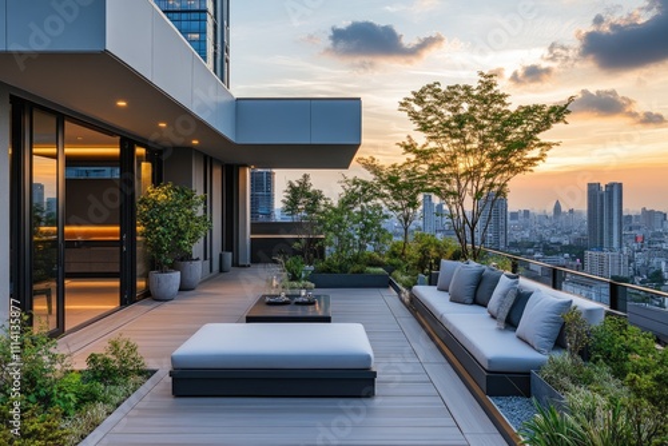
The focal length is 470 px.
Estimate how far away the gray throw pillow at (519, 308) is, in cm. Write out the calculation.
Opposite edges: (526, 288), (509, 326)
Real span ~ 40.0 cm
Apparent span = sqrt((526 - 509)**2 + (326 - 288)**2) = 42 px
Depth = focal length * real span / apparent span = 470 * 40.0 / 42 = 447.6 cm
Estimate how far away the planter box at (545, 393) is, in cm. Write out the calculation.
Opposite edges: (530, 378), (564, 409)
Real span ~ 32.2 cm
Apparent span = sqrt((564 - 530)**2 + (409 - 378)**2) = 46 px
Depth = focal length * real span / apparent span = 470 * 32.2 / 46 = 329.0 cm
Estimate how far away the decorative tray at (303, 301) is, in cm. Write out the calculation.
Opposite edges: (293, 300), (316, 301)
Real span ~ 29.5 cm
Apparent span = sqrt((316 - 293)**2 + (301 - 300)**2) = 23 px
Depth = focal length * real span / apparent span = 470 * 29.5 / 23 = 602.8 cm
